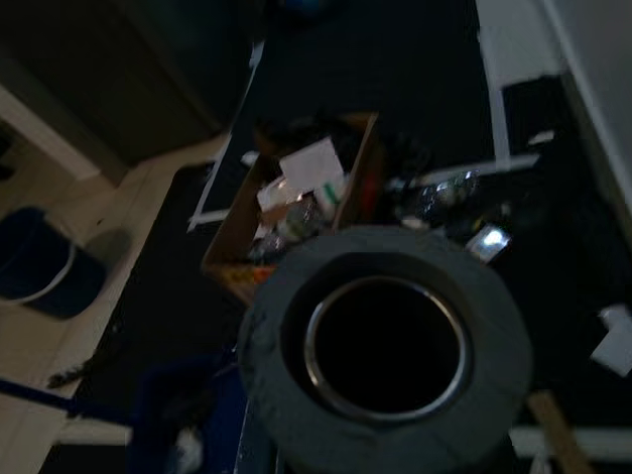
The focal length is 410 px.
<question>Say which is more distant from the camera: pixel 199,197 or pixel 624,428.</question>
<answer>pixel 199,197</answer>
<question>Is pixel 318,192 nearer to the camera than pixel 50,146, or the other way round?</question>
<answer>pixel 318,192</answer>
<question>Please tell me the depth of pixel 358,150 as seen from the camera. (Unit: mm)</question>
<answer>around 845 millimetres</answer>
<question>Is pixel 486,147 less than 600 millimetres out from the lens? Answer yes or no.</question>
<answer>no</answer>
